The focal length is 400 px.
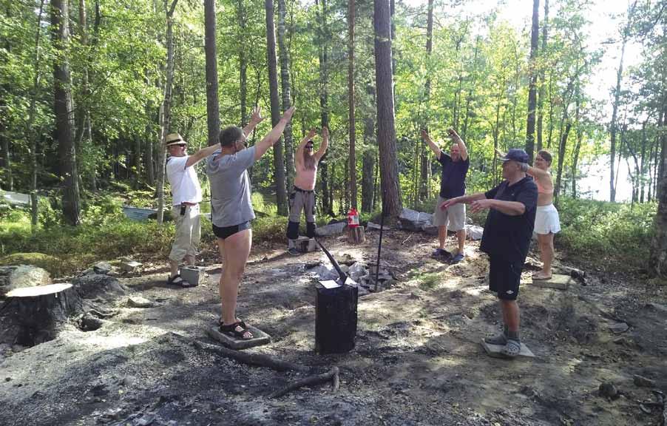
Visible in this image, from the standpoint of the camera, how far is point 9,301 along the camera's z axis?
412 centimetres

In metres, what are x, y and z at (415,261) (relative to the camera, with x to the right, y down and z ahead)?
(1.62, 0.95, 7.96)

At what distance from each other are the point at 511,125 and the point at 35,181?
932 inches

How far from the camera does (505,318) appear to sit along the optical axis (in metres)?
4.22

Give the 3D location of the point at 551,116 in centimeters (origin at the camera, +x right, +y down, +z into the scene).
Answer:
(911, -404, 1691)

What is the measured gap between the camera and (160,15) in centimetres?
1259

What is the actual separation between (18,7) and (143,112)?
405 centimetres

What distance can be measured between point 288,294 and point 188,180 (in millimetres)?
2343

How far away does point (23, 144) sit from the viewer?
457 inches

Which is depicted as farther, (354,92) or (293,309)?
(354,92)

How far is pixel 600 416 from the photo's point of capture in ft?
10.2

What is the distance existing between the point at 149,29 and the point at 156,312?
11.0 metres

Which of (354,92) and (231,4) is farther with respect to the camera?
(231,4)

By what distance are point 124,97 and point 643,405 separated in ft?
41.0

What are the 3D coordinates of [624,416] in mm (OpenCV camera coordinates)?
(2242, 1564, 3113)

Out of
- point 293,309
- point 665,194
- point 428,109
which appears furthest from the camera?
point 428,109

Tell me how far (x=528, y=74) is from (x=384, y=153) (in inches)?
288

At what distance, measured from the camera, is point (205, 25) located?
33.7 ft

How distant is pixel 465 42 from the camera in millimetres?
21391

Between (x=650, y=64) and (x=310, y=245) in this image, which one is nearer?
(x=310, y=245)

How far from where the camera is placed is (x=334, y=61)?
12742 millimetres

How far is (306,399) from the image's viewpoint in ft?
9.82

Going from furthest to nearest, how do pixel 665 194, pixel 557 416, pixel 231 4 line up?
pixel 231 4 > pixel 665 194 > pixel 557 416
